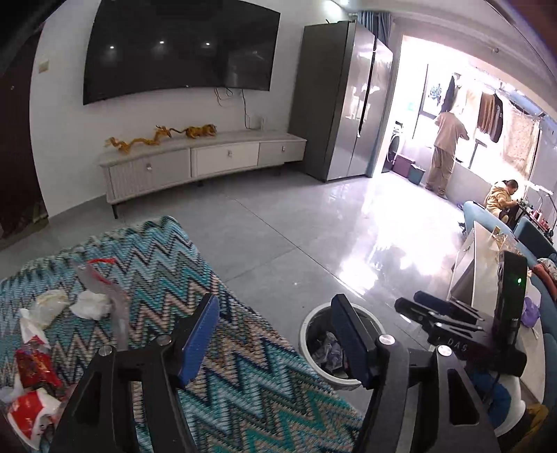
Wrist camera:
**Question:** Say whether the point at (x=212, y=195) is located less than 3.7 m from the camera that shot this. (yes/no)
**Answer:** Yes.

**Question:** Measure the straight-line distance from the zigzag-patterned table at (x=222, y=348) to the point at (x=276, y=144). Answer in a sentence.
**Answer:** Going straight from the zigzag-patterned table at (x=222, y=348) to the point at (x=276, y=144) covers 1.83 m.

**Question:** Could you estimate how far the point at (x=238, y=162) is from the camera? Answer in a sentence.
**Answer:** Judging by eye, the point at (x=238, y=162) is 1.62 m from the camera.

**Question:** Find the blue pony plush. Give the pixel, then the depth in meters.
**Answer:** I can't tell, because I don't see any blue pony plush.

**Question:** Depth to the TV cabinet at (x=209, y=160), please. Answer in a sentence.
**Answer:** From where the picture was taken, the TV cabinet at (x=209, y=160) is about 1.44 m away.

